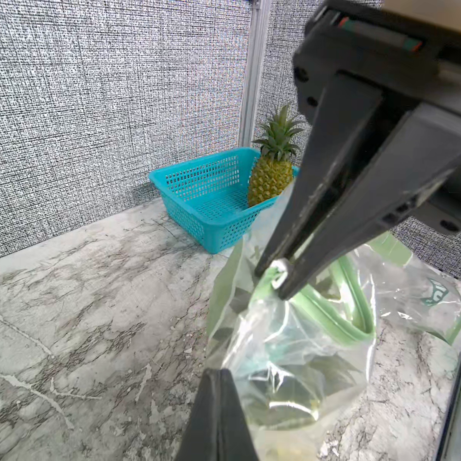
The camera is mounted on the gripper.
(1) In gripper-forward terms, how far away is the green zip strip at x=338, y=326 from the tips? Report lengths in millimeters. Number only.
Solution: 28
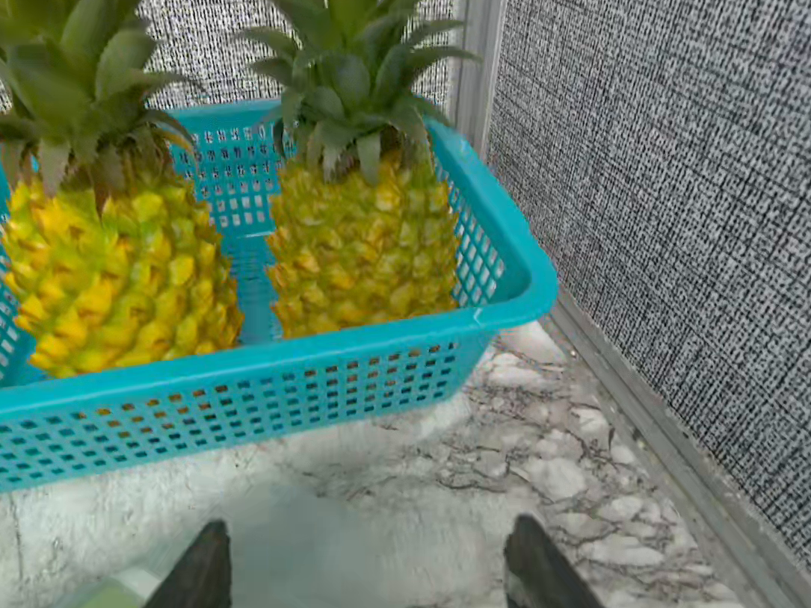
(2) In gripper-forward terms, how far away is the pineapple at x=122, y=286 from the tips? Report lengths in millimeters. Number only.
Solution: 141
